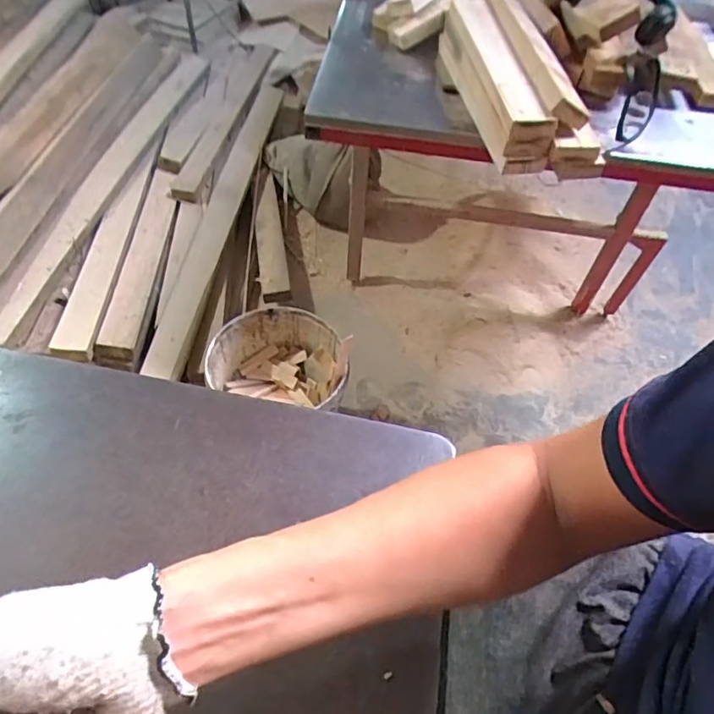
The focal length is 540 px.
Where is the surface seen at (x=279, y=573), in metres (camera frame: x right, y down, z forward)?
(-0.040, 0.112, 0.281)

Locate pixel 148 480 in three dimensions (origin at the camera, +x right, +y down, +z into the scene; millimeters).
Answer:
(-187, 111, 485)

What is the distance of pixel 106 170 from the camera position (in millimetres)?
1670

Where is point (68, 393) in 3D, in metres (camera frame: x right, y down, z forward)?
(-0.284, 0.036, 0.533)

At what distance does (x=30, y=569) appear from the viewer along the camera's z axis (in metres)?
0.430

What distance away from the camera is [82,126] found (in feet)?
5.516

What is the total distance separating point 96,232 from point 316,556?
59.63 inches

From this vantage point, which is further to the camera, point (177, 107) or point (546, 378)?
point (177, 107)

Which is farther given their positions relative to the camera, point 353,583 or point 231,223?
point 231,223

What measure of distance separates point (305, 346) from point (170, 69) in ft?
4.930

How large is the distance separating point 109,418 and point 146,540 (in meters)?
0.130

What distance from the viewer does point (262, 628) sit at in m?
0.272

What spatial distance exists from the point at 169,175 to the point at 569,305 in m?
1.278

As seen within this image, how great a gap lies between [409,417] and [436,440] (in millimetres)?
855

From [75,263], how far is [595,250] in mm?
1469

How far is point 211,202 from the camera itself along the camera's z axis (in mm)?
1734

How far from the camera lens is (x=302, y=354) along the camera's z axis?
4.025 feet

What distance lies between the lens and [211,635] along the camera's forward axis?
0.258 m

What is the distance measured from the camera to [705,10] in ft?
3.192

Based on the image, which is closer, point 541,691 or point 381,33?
point 541,691

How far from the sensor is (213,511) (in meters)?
0.472

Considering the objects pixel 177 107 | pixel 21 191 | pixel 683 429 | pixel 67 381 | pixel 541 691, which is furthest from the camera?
pixel 177 107

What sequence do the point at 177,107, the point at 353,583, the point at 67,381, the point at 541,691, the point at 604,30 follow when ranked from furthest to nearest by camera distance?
the point at 177,107 > the point at 604,30 > the point at 67,381 > the point at 541,691 > the point at 353,583
